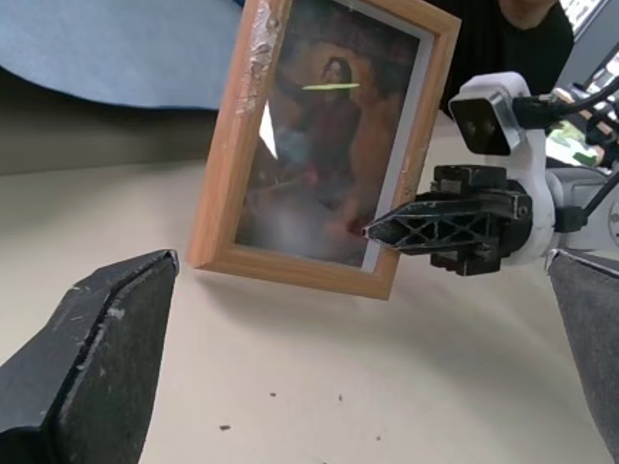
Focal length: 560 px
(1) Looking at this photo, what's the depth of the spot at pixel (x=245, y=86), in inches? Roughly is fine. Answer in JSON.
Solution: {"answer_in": 11}
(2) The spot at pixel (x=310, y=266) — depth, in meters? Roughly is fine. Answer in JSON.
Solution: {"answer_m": 0.32}
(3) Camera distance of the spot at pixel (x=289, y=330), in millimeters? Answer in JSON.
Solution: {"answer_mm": 303}
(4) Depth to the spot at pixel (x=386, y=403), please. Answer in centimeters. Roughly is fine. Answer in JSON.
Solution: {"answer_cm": 29}
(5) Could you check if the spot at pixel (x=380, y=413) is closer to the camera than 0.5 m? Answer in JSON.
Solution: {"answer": true}
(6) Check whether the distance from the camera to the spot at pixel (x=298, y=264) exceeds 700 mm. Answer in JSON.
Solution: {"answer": false}
